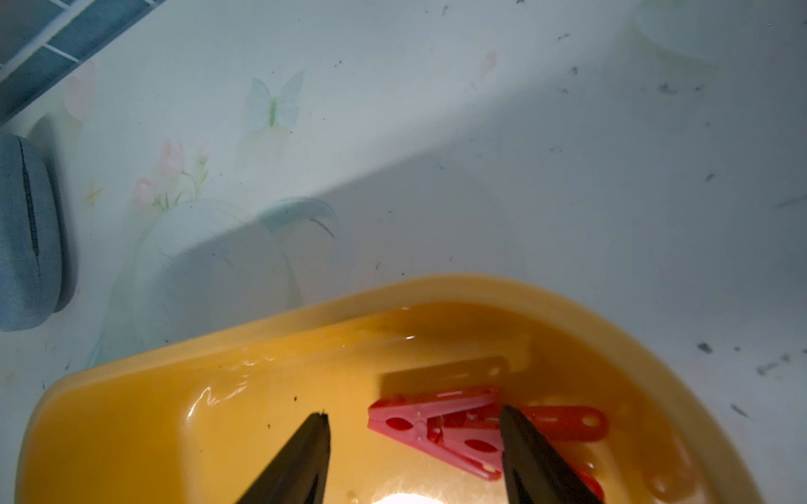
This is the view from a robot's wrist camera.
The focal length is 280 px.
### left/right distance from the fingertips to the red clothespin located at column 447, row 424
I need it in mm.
15 mm right

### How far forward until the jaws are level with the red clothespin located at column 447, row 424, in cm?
1.2 cm

